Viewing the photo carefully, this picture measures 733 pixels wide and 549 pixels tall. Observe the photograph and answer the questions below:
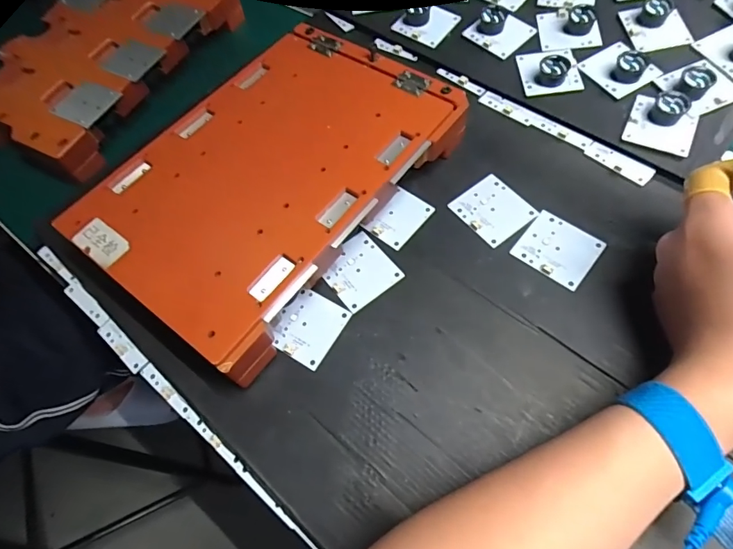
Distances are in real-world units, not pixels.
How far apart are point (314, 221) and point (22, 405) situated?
0.394m

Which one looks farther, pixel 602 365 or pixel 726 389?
pixel 602 365

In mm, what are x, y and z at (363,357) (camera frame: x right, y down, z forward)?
(-2, 51, 270)

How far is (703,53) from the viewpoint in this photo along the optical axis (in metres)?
0.340

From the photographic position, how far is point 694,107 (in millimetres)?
320

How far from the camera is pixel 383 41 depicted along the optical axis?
0.391 m

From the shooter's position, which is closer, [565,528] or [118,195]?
[565,528]

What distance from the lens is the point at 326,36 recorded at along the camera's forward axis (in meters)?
0.347

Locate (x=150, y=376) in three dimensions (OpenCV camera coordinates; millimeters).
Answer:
(-140, 66, 283)

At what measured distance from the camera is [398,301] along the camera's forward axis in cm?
28.5

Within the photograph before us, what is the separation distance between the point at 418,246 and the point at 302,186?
8.8 centimetres

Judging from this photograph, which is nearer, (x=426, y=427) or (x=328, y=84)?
(x=426, y=427)

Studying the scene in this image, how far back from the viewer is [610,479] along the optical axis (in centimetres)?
18.3

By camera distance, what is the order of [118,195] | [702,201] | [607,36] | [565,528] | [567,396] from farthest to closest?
1. [607,36]
2. [118,195]
3. [567,396]
4. [702,201]
5. [565,528]

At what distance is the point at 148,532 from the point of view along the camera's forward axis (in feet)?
2.839

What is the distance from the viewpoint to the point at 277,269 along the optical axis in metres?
0.256

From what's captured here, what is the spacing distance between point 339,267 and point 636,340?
0.617ft

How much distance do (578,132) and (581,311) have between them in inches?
5.72

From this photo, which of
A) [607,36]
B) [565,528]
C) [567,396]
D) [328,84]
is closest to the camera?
[565,528]

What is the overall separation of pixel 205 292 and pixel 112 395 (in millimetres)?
622

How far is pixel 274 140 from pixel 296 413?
0.182m

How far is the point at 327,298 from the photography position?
0.288 metres

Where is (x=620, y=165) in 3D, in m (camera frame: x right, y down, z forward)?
(0.183, -0.079, 0.315)
